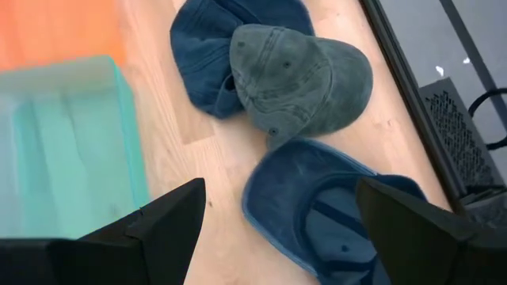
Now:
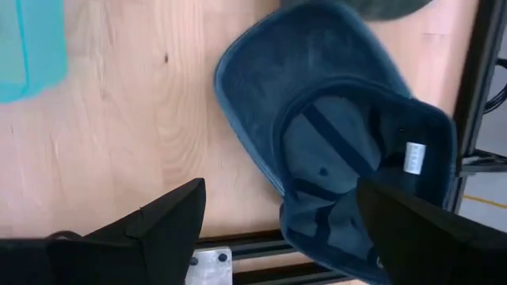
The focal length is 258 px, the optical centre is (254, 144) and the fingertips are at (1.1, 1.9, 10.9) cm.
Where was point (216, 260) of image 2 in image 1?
out of view
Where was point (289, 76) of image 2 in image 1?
[291, 187]
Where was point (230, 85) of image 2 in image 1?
[254, 207]
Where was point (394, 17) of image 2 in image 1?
[347, 125]
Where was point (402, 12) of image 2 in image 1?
[350, 120]
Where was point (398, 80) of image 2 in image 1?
[360, 166]
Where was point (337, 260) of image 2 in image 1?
out of view
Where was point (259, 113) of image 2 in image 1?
[279, 220]
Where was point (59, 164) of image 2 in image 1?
out of view
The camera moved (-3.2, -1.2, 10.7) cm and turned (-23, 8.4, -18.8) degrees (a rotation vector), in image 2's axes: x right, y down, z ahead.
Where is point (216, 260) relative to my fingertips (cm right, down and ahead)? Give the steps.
In image 1: out of view, so can't triangulate
Depth ≈ 27.4 cm
Right of the camera ≈ -4.1 cm
Down from the camera ≈ 12.5 cm
From the fingertips = (right, down, depth) − fingertips = (-4.1, 12.5, 27.4) − (1.1, 1.9, 10.9) = (-5.2, 10.6, 16.5) cm
Would closing now pinch that exact spot? no
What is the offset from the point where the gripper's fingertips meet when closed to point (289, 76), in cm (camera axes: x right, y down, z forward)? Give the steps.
In image 1: (291, 187)
Lens distortion: small
With the camera's turn undone = (291, 187) rotated by (23, -8.4, 18.8) degrees = (255, 87)
Shift in x = 255 − 289 = -34 px
Pixels from centre = 255 − 254 = 1 px
Depth = (focal length × move right − pixels from centre × move ahead) ÷ shift = (258 × (-3.2) − 1 × 10.7) ÷ (-34) = (-825.6 − 10.7) ÷ (-34) = -836.3 ÷ (-34) = 24.6 cm
Right of the camera = (x − centre x) × depth ÷ focal length = (289 − 254) × 24.6 ÷ 258 = 3.3 cm
Down from the camera = (y − centre y) × depth ÷ focal length = (76 − 144) × 24.6 ÷ 258 = -6.5 cm
From the fingertips = (right, down, depth) − fingertips = (3.3, -6.5, 24.6) − (1.1, 1.9, 10.9) = (2.2, -8.4, 13.7) cm
Would closing now pinch that exact spot? no
